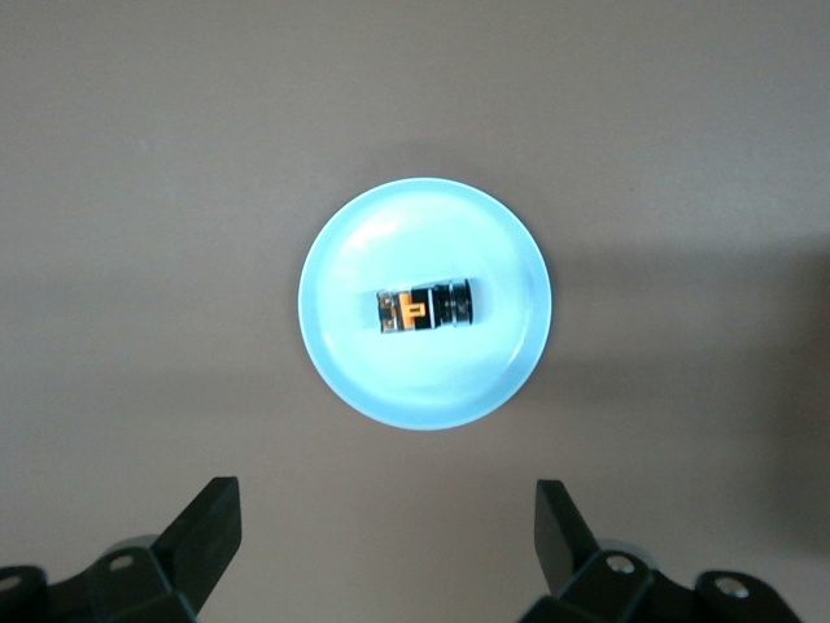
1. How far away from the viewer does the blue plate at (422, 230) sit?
37.3 centimetres
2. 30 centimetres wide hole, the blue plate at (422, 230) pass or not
yep
